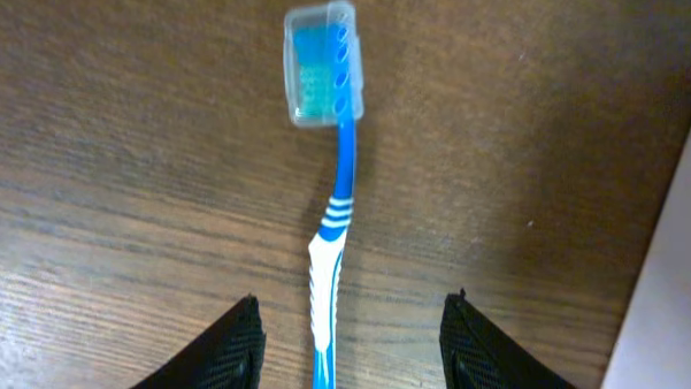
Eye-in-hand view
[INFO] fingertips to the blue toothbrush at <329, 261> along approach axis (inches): 1.4
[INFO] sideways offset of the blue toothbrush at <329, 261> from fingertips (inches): left 0.3
